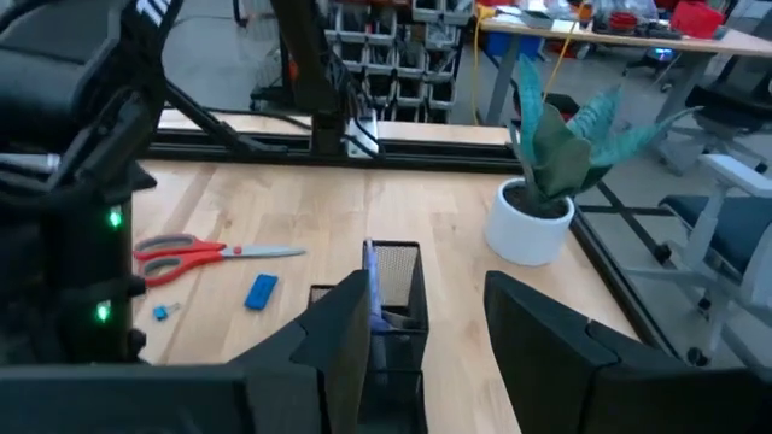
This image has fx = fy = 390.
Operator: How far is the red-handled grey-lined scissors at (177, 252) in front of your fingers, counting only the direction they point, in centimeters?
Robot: approx. 30.9 cm
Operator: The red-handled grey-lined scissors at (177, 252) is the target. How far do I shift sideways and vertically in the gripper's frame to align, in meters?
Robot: 0.253 m left and 0.138 m down
